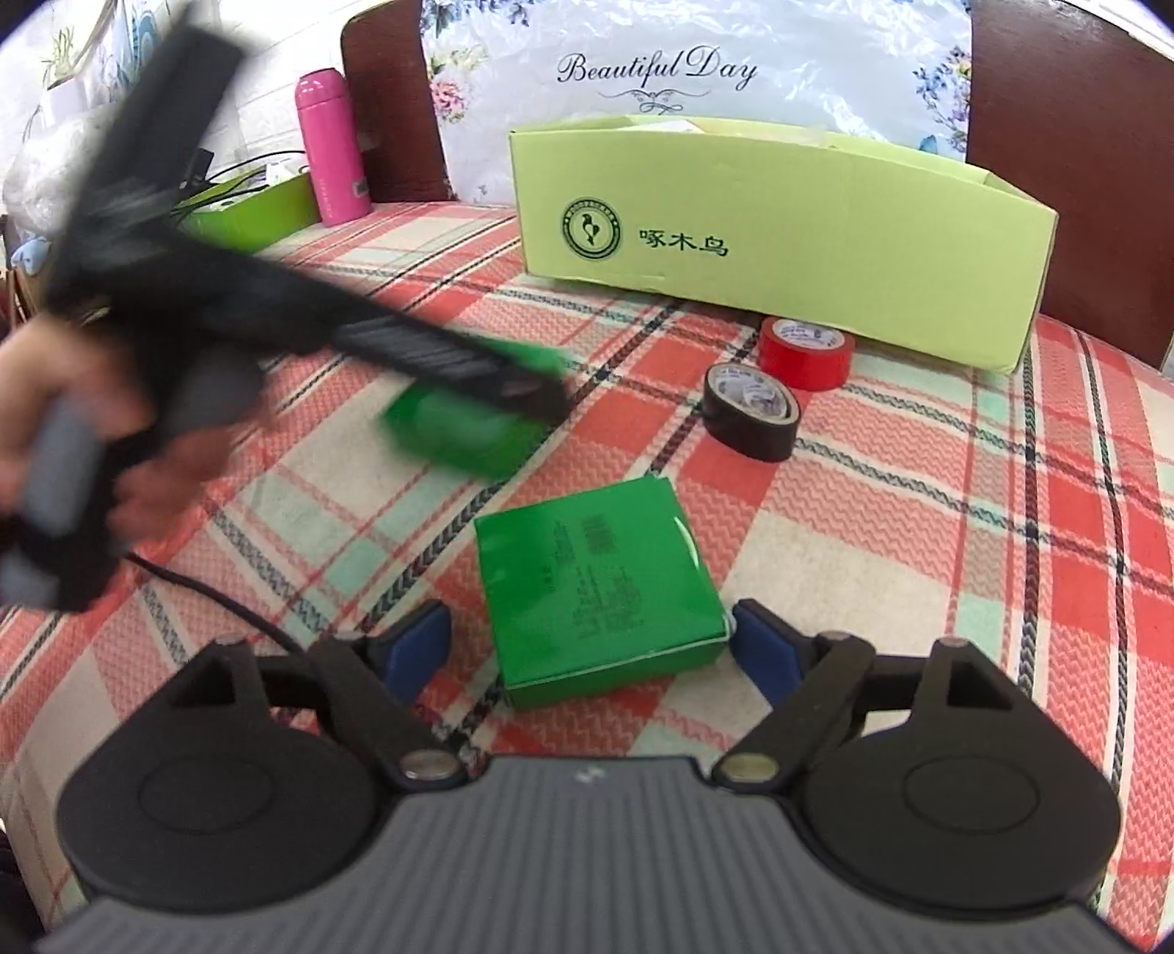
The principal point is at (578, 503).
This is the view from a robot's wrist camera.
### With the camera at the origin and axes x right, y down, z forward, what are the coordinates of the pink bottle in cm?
-29.4, -41.7, 44.9

